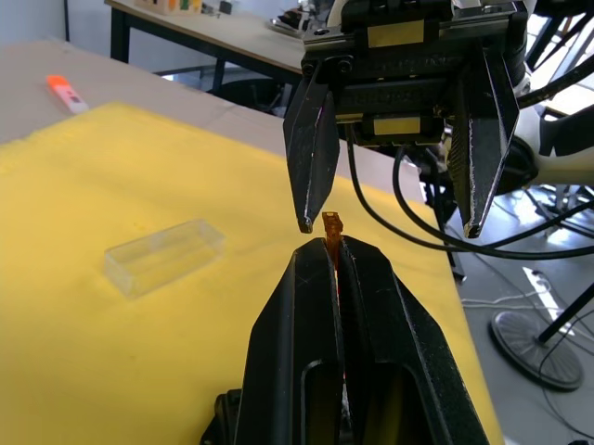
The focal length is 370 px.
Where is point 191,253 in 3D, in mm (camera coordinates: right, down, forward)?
(-93, 29, 320)

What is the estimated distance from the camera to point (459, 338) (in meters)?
0.34

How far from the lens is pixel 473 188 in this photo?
9.7 centimetres

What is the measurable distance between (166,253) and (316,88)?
8.83 inches

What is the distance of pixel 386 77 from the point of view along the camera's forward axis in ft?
0.47

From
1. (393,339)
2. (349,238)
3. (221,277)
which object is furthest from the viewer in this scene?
(221,277)

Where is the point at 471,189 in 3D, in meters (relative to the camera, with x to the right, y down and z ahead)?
(0.047, -0.008, 0.097)

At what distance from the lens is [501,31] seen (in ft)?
0.39

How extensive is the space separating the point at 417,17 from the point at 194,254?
0.26 m

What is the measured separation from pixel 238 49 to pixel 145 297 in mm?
987

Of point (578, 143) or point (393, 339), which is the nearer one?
point (393, 339)

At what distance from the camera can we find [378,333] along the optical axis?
2.44 inches

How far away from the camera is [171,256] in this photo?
0.31 meters

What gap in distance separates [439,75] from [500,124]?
1.51 inches

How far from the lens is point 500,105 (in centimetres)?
11.0

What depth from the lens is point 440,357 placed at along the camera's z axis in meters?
0.06

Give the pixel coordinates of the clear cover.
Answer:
(163, 256)

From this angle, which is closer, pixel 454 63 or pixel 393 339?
pixel 393 339

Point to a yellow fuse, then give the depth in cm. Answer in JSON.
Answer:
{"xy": [330, 226], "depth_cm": 9.9}
